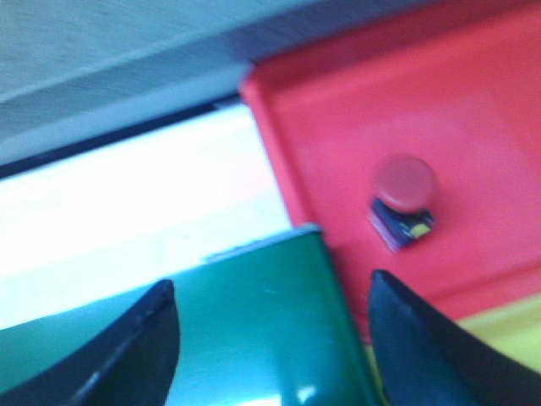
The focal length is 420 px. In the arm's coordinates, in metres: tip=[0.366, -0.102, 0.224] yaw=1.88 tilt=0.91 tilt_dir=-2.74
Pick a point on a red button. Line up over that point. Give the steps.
Red button: at (404, 181)
Where the gripper would land: (309, 378)
Gap right in the image ≈ 0.069 m
Gap up in the image ≈ 0.110 m
Image right, in the arm's axes = (cos(yaw), sin(yaw)) = (cos(1.88), sin(1.88)) = (-0.304, 0.953)
Image up, in the arm's axes = (-sin(yaw), cos(yaw)) = (-0.953, -0.304)
Move = gap right × image right + gap up × image up = 0.069 × (-0.304, 0.953) + 0.110 × (-0.953, -0.304) = (-0.126, 0.032) m
Target = tip + move = (0.366, -0.102) + (-0.126, 0.032) = (0.240, -0.070) m
Length of the move = √((-0.126)² + 0.032²) = 0.130 m
Lined up already (within 0.02 m)? 0.130 ≥ 0.02, so no
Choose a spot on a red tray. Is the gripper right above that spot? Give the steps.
Red tray: at (436, 84)
Where the gripper would land: (309, 378)
Gap right in the image ≈ 0.130 m
Gap up in the image ≈ 0.250 m
Image right, in the arm's axes = (cos(yaw), sin(yaw)) = (cos(1.88), sin(1.88)) = (-0.304, 0.953)
Image up, in the arm's axes = (-sin(yaw), cos(yaw)) = (-0.953, -0.304)
Move = gap right × image right + gap up × image up = 0.130 × (-0.304, 0.953) + 0.250 × (-0.953, -0.304) = (-0.278, 0.048) m
Target = tip + move = (0.366, -0.102) + (-0.278, 0.048) = (0.088, -0.054) m
Length of the move = √((-0.278)² + 0.048²) = 0.282 m
Lined up (within 0.02 m)? 0.282 ≥ 0.02, so no
